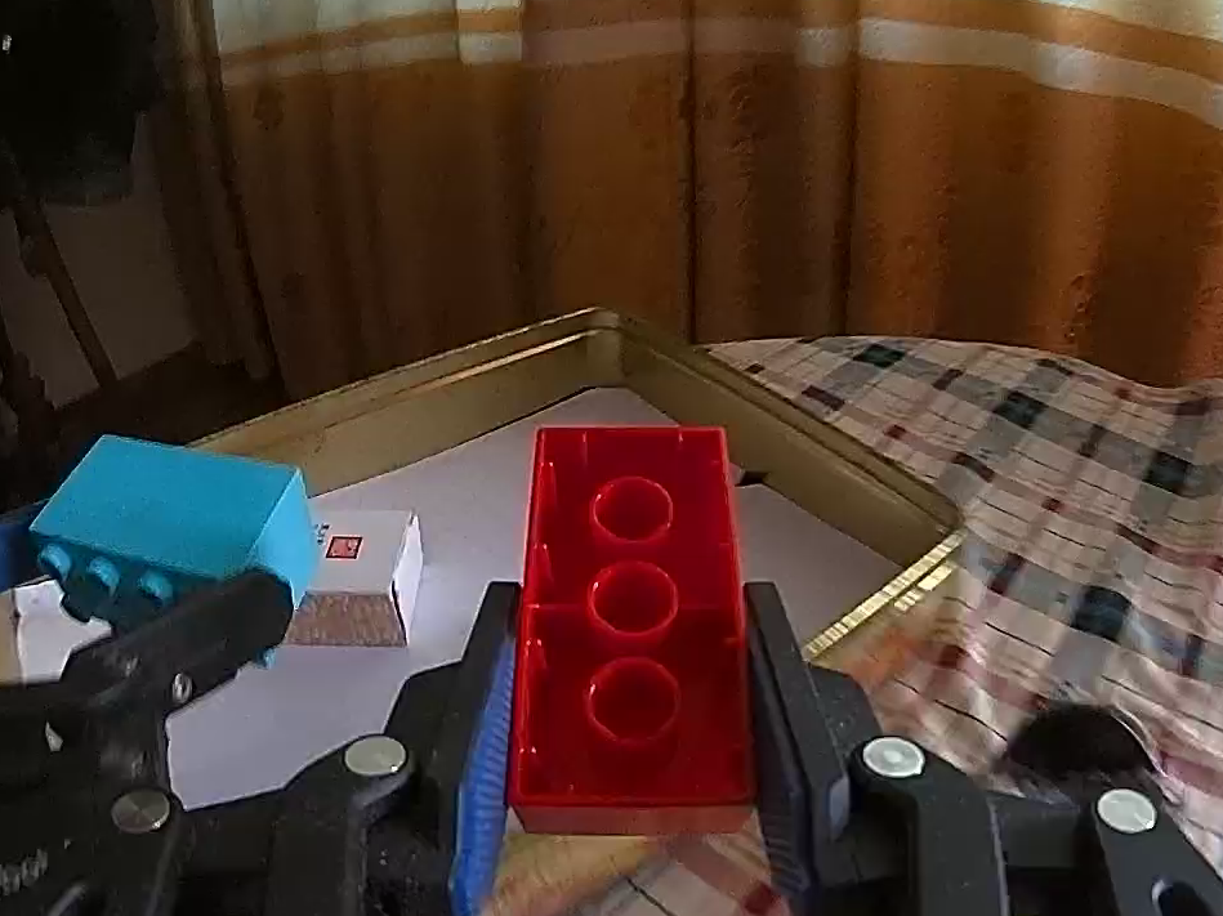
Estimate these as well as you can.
If you numbered the red building block at 633,715 and the teal block at 147,523 from right to left, which would get number 1: the teal block at 147,523 or the red building block at 633,715?
Answer:
The red building block
Dragging the mouse pointer from the red building block at 633,715 to the teal block at 147,523 in this image, which way would it move, right or left?
Answer:
Left
If a sonar at the camera pinged, whose echo would come back last, the red building block at 633,715 or the teal block at 147,523?
Answer:
The teal block
Which direction should the teal block at 147,523 be pushed, away from the camera or toward the camera, so it ends up the same distance from the lens as the red building block at 633,715?
Answer:
Toward the camera
